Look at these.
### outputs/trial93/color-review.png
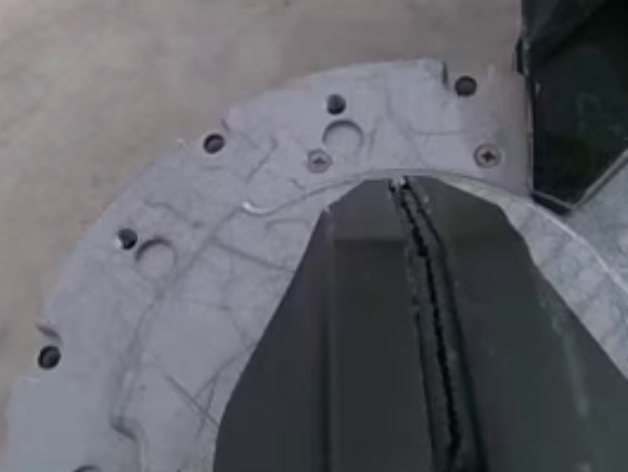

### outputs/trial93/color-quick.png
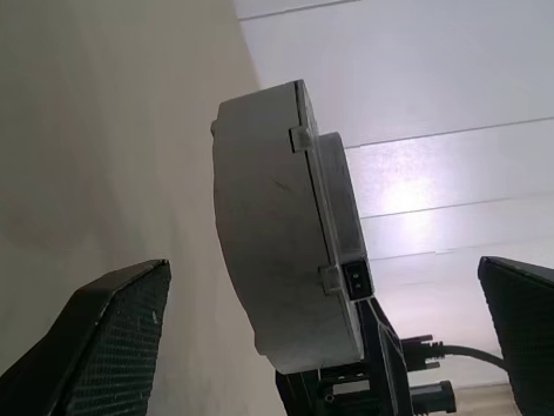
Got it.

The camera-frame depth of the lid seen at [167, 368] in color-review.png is 11.8 cm.
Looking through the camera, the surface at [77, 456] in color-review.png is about 11.8 cm away.
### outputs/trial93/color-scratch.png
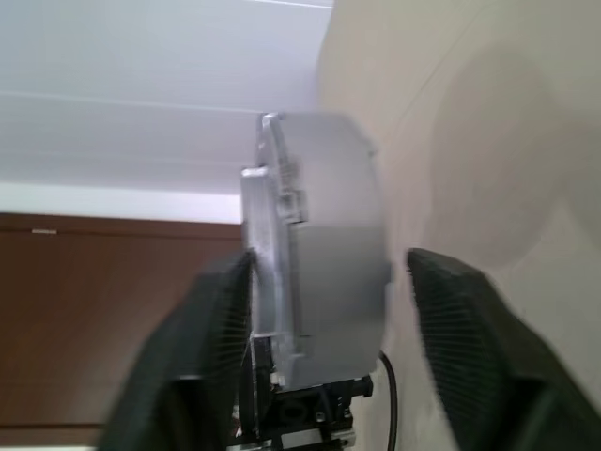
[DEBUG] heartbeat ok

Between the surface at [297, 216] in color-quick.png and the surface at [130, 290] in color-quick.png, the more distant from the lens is the surface at [297, 216] in color-quick.png.
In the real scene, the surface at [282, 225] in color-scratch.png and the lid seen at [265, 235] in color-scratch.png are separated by 1.4 cm, point to point.
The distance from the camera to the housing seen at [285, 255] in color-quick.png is 10.6 cm.
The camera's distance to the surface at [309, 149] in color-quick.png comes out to 10.9 cm.
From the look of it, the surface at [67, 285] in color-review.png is 13.1 cm from the camera.
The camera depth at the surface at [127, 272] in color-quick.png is 9.3 cm.
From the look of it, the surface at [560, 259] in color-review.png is 11.8 cm from the camera.
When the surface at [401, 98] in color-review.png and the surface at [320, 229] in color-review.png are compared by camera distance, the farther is the surface at [401, 98] in color-review.png.
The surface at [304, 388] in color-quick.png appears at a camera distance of 19.8 cm.
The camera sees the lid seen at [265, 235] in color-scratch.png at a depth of 10.6 cm.
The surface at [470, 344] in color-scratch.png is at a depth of 6.9 cm.
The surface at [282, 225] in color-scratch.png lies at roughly 9.3 cm from the camera.
